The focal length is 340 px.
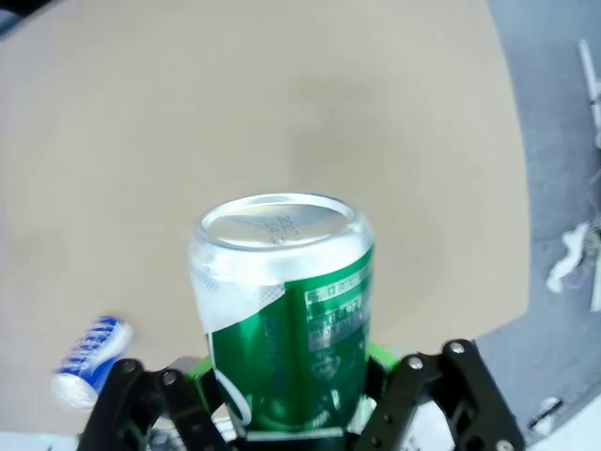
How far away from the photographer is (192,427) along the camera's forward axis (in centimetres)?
8.1

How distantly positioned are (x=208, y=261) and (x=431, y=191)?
35.7 centimetres

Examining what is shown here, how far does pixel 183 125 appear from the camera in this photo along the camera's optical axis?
1.110 feet

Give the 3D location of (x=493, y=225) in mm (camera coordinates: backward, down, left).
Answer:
(-414, -8, -268)

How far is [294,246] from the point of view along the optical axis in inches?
3.38

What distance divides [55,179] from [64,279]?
0.129 metres

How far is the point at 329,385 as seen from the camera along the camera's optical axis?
0.097 meters

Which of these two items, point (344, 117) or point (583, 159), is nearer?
point (344, 117)

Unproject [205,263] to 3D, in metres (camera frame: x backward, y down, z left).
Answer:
(-0.092, 0.009, 0.027)

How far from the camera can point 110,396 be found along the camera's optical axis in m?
0.091

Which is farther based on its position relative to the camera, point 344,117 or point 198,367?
point 344,117

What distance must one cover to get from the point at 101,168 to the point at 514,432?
1.361ft

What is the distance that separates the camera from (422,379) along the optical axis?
9.7 cm

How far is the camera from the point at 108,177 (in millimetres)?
340

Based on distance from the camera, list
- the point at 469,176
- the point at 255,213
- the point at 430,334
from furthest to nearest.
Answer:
the point at 430,334 > the point at 469,176 > the point at 255,213

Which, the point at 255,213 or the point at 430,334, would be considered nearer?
the point at 255,213

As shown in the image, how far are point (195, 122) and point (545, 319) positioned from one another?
2.280 metres

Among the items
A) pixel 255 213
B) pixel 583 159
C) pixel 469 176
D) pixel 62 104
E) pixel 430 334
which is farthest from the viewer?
pixel 583 159

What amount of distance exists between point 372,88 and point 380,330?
11.97 inches

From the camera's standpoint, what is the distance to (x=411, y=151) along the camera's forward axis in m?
0.375

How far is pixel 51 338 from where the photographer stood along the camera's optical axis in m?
0.376

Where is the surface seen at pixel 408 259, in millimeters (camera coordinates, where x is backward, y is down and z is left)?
(-408, 35, -136)

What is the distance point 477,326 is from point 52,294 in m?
0.615
